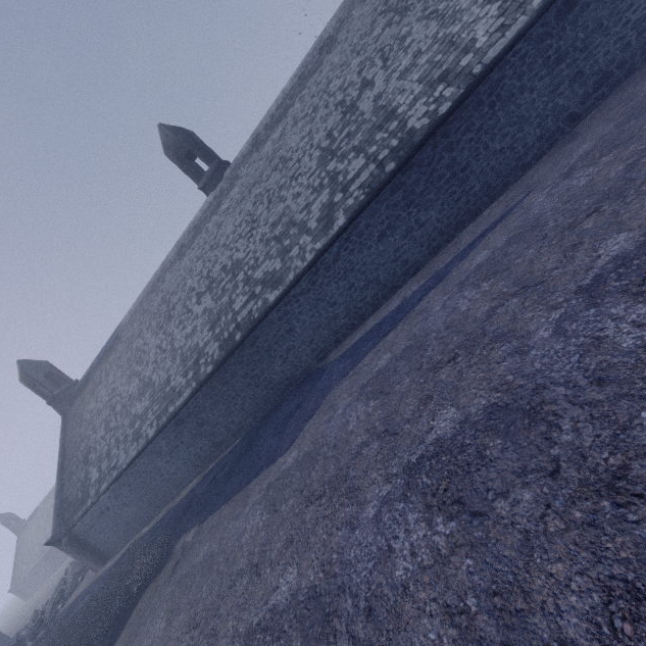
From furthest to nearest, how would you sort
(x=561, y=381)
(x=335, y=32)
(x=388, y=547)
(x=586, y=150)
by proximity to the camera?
(x=335, y=32), (x=586, y=150), (x=388, y=547), (x=561, y=381)

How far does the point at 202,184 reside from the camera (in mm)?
17079

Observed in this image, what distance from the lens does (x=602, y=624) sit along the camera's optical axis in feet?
6.80

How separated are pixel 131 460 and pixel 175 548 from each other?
6896mm

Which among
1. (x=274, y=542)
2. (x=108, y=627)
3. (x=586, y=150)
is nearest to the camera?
(x=274, y=542)

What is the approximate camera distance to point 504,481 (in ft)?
10.7

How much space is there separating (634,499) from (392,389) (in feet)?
13.8

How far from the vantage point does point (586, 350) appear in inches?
142

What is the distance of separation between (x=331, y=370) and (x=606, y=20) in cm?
1167

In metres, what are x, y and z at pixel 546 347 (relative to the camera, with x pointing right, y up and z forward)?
(2.81, -0.31, 4.09)

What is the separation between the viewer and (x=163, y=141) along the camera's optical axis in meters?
16.8

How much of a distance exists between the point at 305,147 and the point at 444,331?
33.5 feet

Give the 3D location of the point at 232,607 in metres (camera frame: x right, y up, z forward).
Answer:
(-1.52, -4.77, 5.47)

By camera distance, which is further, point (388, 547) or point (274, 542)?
point (274, 542)

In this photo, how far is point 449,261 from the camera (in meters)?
9.22

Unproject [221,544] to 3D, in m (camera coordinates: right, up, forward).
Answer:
(-2.37, -5.20, 7.67)

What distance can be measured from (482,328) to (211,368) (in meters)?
10.6

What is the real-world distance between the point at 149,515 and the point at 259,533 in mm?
14344

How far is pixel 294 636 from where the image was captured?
157 inches

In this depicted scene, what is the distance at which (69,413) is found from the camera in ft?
73.5

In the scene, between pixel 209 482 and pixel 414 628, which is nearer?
pixel 414 628

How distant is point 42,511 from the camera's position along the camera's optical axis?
52.8m

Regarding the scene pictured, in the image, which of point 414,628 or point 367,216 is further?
point 367,216
